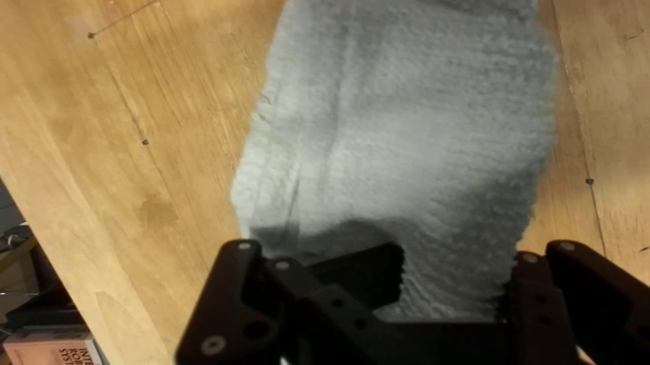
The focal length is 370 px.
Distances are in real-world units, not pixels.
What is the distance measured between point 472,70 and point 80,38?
29.9 centimetres

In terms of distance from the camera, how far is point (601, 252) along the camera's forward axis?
271 millimetres

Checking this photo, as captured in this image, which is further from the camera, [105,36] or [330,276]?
[105,36]

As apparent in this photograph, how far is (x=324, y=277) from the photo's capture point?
0.114 meters

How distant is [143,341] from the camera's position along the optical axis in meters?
0.366

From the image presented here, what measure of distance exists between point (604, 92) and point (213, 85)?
0.881 ft

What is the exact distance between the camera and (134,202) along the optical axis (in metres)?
0.322

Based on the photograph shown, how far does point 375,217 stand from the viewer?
0.137 m

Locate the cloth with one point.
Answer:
[401, 132]

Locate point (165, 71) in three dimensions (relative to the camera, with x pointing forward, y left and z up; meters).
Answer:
(0.285, 0.123, 0.086)

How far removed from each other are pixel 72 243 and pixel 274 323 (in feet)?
1.118

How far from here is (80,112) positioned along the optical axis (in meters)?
0.306

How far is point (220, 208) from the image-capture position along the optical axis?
1.020ft

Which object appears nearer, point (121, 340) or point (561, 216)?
point (561, 216)

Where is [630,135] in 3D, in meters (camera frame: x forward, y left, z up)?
(0.246, -0.200, 0.033)

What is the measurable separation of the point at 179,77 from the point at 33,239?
5.012 ft

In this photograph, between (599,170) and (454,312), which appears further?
(599,170)

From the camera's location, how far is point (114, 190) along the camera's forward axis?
1.057 ft
